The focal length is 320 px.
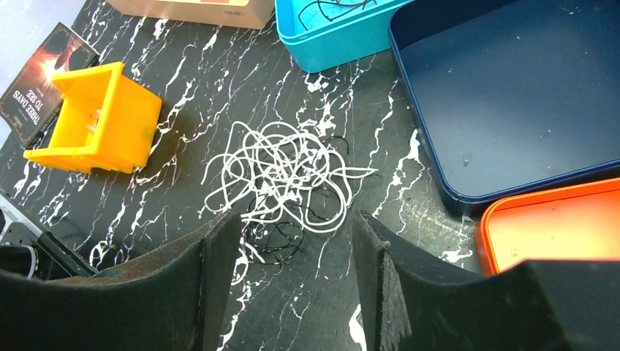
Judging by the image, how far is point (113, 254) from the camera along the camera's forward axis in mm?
406

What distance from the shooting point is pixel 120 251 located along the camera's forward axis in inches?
15.84

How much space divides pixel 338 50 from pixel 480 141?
16.6 centimetres

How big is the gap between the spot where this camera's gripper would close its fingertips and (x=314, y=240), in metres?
0.166

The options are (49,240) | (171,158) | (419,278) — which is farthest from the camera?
(49,240)

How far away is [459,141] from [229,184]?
0.800 feet

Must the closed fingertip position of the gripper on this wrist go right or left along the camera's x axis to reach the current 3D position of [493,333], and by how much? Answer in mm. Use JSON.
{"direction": "right", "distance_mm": 33}

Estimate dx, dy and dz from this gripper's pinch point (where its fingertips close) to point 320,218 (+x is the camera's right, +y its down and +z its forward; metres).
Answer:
(0.018, 0.021, 0.164)

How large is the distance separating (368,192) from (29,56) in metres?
0.716

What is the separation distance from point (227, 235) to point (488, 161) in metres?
0.236

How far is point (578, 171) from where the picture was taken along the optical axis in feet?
0.639

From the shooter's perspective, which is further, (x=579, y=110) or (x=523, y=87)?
(x=523, y=87)

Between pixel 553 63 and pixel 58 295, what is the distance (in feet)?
1.156

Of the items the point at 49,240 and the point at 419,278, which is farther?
the point at 49,240

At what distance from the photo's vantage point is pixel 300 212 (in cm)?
32.2

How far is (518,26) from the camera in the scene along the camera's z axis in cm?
29.0

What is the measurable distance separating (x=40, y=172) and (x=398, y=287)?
64.5 cm

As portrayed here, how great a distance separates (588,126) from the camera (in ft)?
0.813

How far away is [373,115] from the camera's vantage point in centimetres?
32.2

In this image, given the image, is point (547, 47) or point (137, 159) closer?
point (547, 47)

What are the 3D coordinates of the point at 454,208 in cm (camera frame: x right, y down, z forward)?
(11.5, 2.4, 25.4)

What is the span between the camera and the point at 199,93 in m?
0.426

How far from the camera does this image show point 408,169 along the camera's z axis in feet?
0.964

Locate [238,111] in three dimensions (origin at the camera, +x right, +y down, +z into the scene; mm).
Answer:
(-89, -83, 392)

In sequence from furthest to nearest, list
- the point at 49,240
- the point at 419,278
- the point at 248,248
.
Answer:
1. the point at 49,240
2. the point at 248,248
3. the point at 419,278

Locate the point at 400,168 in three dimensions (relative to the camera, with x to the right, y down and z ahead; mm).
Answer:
(84, -10, 297)

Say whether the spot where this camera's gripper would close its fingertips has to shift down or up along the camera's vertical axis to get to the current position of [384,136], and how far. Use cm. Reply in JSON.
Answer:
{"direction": "up", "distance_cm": 5.9}
